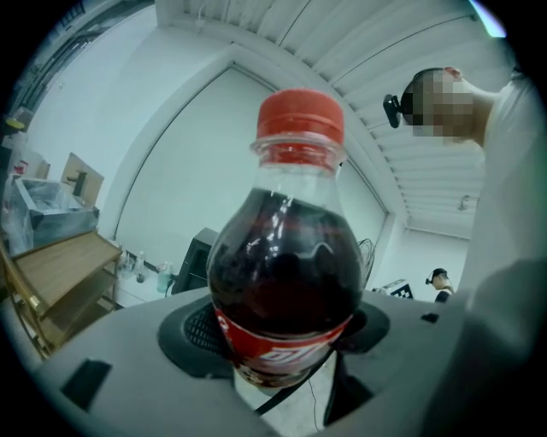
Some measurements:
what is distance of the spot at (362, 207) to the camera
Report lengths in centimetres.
roughly 183.4 cm
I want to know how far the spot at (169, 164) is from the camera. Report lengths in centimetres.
roughly 81.7 cm
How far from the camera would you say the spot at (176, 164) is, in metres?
roughly 0.840 m
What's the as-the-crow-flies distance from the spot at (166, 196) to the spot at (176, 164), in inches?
roughly 10.7 in
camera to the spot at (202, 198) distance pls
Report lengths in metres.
roughly 0.952 m
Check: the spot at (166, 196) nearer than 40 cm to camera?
no
